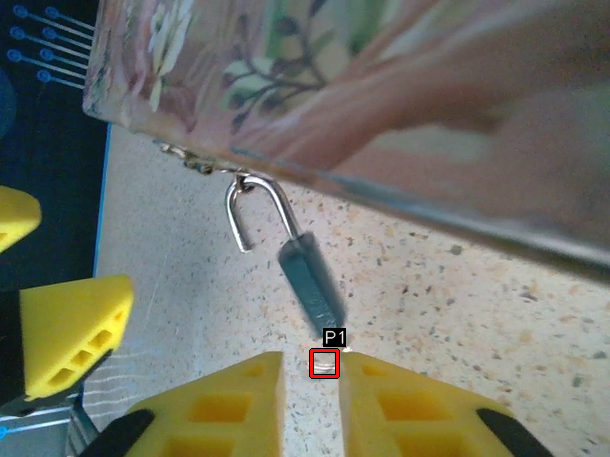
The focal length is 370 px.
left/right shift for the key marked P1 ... right: 6mm
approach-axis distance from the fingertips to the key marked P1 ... 48mm
